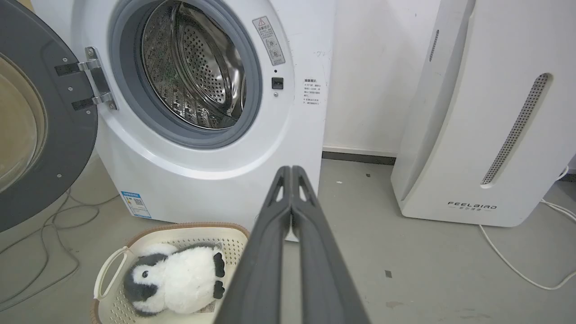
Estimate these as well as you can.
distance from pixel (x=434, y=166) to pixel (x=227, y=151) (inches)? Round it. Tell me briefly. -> About 22 in, straight-line.
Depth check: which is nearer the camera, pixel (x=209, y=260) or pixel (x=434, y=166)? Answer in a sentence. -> That's pixel (x=209, y=260).
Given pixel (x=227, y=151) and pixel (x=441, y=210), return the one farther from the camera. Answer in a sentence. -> Pixel (x=441, y=210) is more distant.
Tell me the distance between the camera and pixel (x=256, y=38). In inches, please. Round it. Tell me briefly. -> Depth: 15 in.
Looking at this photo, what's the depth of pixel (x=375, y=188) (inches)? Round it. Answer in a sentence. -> I'd estimate 35 in.
